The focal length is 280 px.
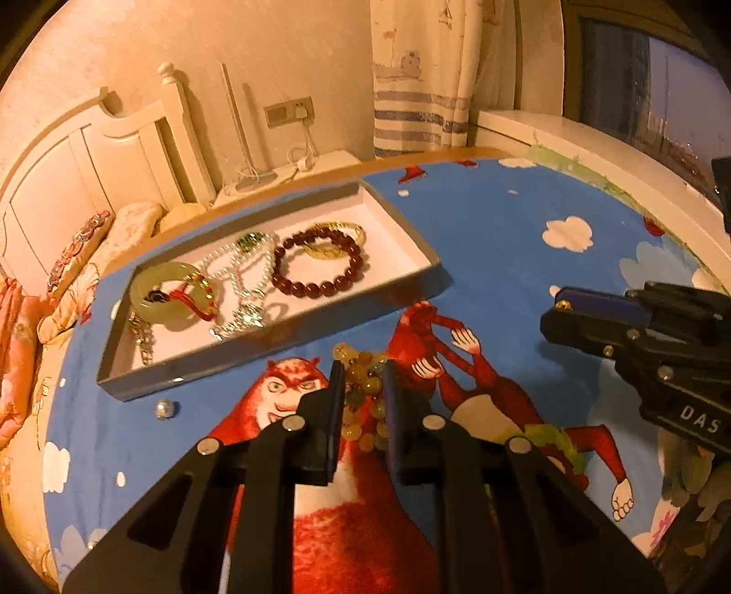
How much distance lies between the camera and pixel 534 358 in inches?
6.30

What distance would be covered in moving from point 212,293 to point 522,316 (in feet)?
0.83

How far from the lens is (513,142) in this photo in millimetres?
446

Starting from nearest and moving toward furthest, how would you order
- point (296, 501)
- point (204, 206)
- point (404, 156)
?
1. point (296, 501)
2. point (404, 156)
3. point (204, 206)

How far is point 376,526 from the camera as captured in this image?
0.11 m

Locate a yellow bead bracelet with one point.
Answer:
[361, 398]

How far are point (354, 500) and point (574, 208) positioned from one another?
0.40 meters

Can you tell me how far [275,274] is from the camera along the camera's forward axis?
0.750ft

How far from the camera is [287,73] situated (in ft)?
2.37

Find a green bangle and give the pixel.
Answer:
(176,297)

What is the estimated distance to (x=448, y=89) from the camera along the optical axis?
18.50 inches

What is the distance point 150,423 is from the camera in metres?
0.15

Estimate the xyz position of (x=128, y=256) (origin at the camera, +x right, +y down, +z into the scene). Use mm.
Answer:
(-396, -74, 344)

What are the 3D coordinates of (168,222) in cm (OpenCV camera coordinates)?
(-66.8, -26.6, 76.5)

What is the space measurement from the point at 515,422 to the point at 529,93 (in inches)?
32.77

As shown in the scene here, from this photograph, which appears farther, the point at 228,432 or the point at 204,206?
the point at 204,206

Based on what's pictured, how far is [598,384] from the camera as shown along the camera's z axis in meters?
0.14

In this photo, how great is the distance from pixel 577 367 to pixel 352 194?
27.8cm

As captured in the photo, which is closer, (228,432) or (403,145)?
(228,432)

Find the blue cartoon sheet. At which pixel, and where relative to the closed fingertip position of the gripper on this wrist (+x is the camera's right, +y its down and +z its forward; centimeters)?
[503,238], offset (13.7, -9.7, 12.1)
